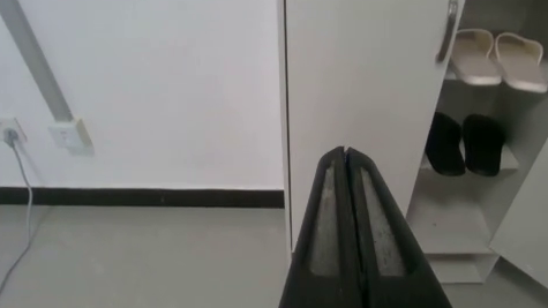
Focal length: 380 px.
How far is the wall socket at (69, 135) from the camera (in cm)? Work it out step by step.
Actual span ≈ 7.8 cm
Opposite edges: (64, 122), (75, 149)
Apparent span = sqrt((75 - 64)^2 + (149 - 122)^2) = 29 px
Depth = focal length * actual span / apparent span = 380 * 7.8 / 29 = 102.2 cm
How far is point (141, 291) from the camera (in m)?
0.955
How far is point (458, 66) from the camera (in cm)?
64.4
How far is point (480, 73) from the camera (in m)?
0.630
